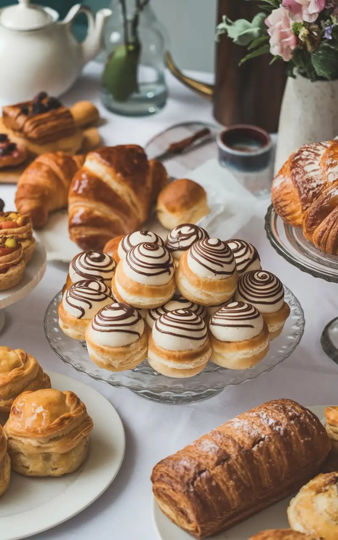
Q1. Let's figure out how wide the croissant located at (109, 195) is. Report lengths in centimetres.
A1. 9.9cm.

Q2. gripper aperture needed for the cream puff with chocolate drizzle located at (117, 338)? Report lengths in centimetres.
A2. 5.5cm.

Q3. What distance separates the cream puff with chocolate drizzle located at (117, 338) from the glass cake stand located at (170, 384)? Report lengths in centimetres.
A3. 7.6cm.

